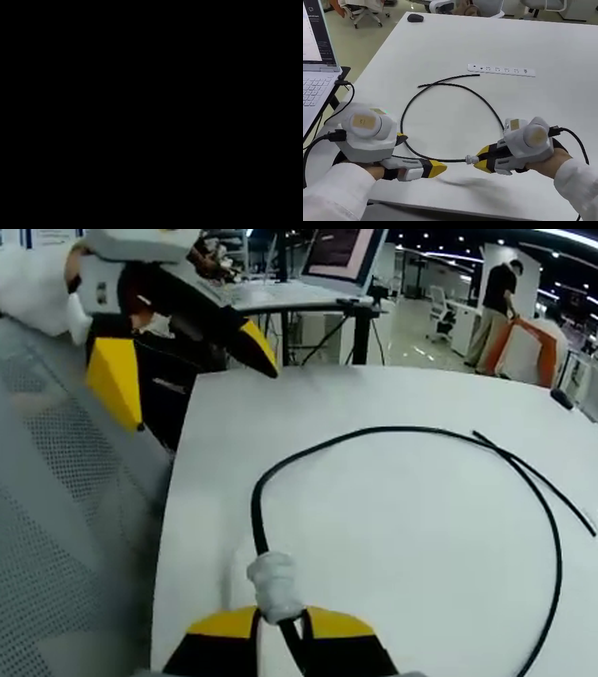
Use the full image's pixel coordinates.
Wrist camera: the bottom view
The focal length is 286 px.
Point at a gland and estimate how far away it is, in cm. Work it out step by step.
Pixel: (275, 584)
Edges: (255, 592), (296, 581)
Span in the image = √((296 - 255)² + (592 - 581)²) = 42 px
Real span ≈ 1.9 cm
Distance = focal length · real span / span in the image = 286 · 1.9 / 42 = 12.9 cm
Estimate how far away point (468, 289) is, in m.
3.434
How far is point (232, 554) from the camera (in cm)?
23.3
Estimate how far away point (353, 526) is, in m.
0.256
